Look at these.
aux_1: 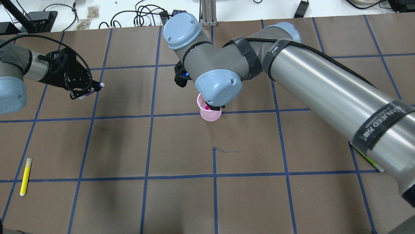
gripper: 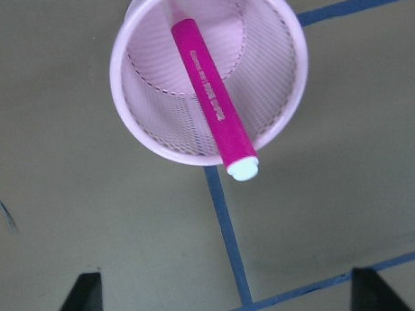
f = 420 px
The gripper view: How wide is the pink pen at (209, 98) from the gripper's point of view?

0.014 meters

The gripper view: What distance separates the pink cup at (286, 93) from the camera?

0.203 meters

